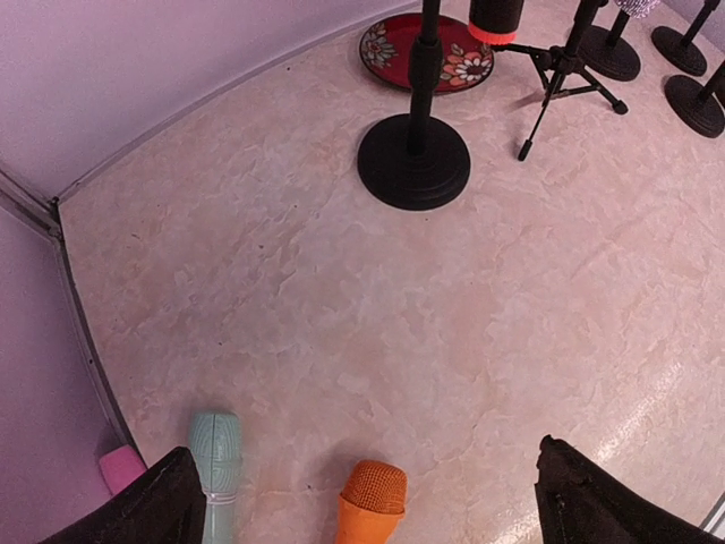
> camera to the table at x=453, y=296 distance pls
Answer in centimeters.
33.3 centimeters
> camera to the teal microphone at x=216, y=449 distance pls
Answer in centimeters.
25.9 centimeters
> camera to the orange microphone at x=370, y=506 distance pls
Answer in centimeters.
23.7 centimeters
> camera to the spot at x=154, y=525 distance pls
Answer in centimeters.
6.8 centimeters
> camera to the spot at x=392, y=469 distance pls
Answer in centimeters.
25.8 centimeters
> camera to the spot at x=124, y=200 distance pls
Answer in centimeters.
38.5 centimeters
